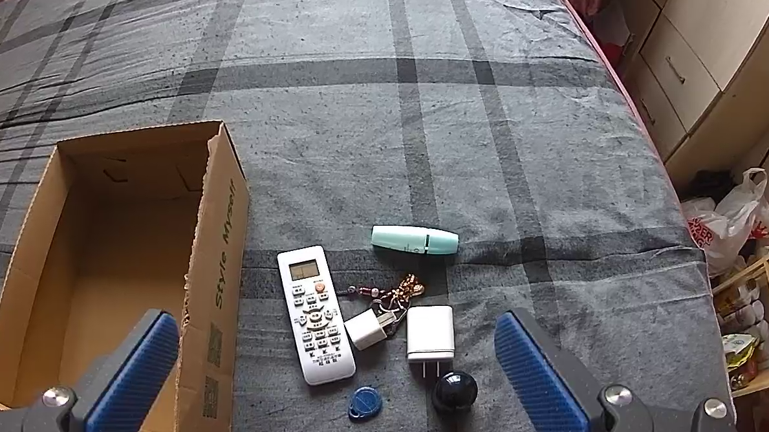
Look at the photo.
the grey plaid bedspread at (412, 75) or the dark ball nearer to camera
dark ball
Jaw opening for the white remote? [meters] Digits only.
0.047
What is the distance between the camera and the white remote? [meters] Digits only.
0.341
